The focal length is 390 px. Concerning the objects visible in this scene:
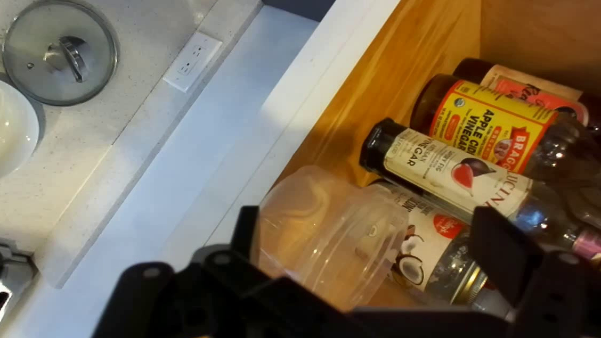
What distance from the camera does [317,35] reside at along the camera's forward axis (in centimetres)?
30.4

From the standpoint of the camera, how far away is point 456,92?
381 mm

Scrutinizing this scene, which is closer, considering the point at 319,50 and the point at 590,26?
the point at 319,50

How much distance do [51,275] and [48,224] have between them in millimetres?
98

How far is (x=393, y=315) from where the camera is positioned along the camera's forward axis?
0.094 meters

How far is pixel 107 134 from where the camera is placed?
740mm

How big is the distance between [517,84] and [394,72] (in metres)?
0.160

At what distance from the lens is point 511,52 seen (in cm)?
45.7

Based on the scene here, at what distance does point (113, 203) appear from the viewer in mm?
716

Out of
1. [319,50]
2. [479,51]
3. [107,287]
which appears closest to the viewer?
[319,50]

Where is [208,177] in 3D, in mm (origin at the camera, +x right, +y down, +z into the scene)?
(-164, 15, 687)

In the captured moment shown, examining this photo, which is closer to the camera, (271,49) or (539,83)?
(539,83)

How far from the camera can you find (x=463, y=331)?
8.8 cm

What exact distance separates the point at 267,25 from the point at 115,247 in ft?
1.651

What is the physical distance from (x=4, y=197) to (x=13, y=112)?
0.584 ft

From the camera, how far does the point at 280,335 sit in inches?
3.34

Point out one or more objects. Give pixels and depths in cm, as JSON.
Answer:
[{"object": "coconut-labelled jar", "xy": [420, 237], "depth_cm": 35.5}, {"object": "bowl", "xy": [307, 227], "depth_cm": 25.1}, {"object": "apple cider vinegar bottle", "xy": [494, 124], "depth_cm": 35.6}]

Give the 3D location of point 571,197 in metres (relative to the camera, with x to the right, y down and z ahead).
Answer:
(0.210, 0.022, 0.310)
